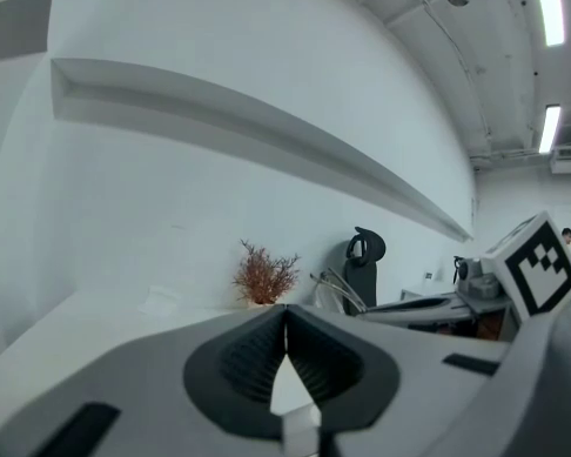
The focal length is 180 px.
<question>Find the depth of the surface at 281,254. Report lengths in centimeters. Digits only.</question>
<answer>71.6</answer>
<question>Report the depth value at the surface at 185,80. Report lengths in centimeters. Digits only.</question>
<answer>38.1</answer>
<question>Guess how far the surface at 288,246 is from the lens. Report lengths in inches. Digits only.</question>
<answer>28.7</answer>
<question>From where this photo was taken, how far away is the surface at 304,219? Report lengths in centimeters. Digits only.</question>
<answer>75.6</answer>
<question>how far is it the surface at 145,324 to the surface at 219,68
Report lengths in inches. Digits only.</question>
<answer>30.4</answer>
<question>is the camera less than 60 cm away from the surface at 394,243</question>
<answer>no</answer>
